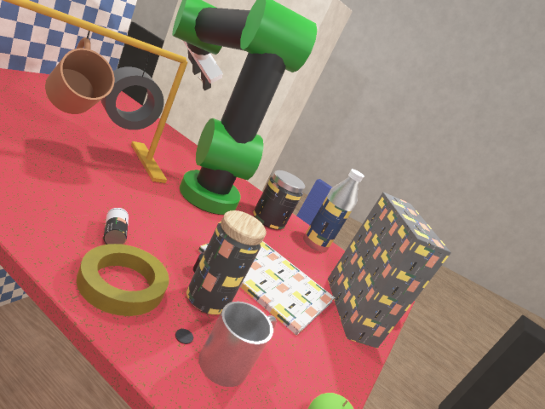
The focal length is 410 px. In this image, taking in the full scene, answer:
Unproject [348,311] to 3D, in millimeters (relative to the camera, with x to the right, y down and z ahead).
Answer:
(131, 184, 703)

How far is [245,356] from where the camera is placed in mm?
469

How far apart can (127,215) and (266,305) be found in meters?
0.265

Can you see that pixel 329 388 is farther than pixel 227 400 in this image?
Yes

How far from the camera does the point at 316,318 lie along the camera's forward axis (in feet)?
2.267

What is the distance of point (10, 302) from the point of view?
4.834 feet

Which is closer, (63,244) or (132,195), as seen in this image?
(63,244)

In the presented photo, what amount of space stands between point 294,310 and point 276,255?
5.92 inches

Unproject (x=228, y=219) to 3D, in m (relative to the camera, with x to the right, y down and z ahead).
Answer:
(-0.058, 0.020, 0.538)

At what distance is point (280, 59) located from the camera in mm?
748

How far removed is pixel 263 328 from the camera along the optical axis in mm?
511

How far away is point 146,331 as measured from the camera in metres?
0.507

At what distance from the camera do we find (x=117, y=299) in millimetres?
497

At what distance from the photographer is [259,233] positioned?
0.544 metres

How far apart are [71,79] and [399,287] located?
685 millimetres

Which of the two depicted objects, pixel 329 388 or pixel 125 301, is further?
pixel 329 388

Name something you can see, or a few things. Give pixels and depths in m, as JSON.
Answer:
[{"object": "box", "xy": [384, 270], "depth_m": 0.648}, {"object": "mug", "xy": [81, 78], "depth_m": 0.767}, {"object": "jar", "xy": [278, 199], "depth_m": 0.866}]

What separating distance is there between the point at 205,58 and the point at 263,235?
0.699m
